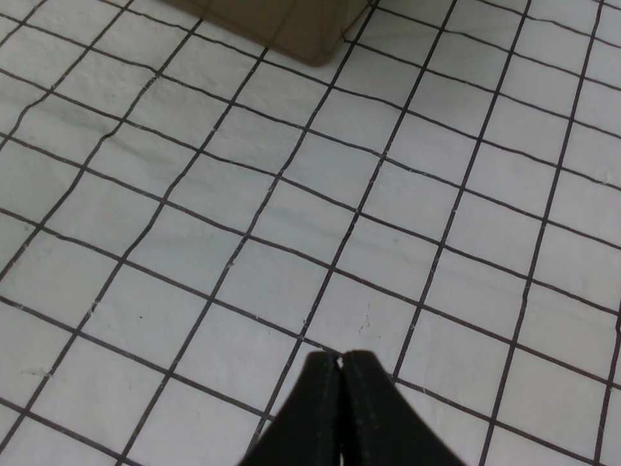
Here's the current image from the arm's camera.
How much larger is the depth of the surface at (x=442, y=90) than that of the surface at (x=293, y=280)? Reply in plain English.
The gap is 73 millimetres.
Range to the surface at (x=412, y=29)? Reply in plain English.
I'd say 394 millimetres.
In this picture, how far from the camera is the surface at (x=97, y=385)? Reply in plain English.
263 millimetres from the camera.
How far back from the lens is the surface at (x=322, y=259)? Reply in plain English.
That's 302 millimetres.
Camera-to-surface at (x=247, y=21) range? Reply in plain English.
The depth is 365 millimetres.
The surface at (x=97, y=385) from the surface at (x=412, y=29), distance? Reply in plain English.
Approximately 291 millimetres.
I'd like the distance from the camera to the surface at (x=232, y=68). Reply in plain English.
Looks like 364 millimetres.
